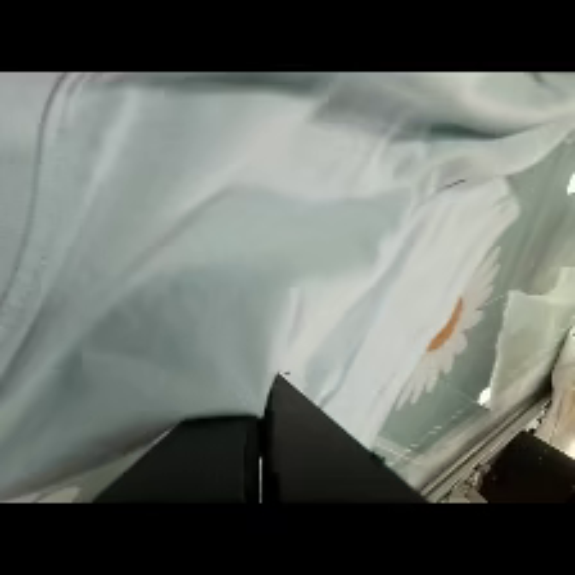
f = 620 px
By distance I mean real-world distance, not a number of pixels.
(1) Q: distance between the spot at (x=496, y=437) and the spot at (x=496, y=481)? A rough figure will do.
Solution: 4 cm.
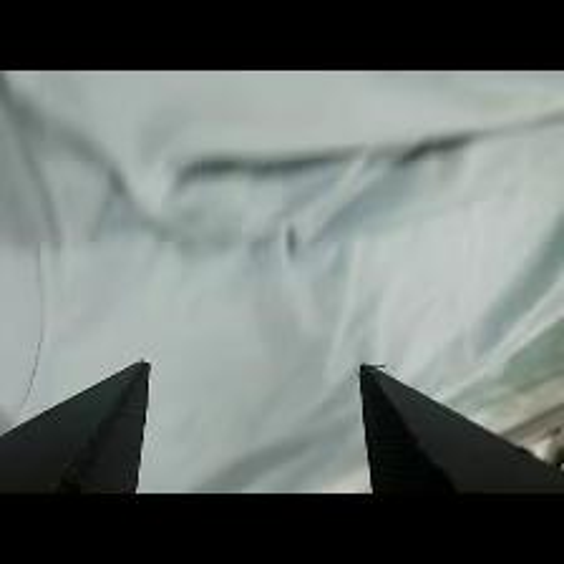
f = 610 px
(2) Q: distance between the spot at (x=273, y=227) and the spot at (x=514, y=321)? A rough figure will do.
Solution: 26 cm.
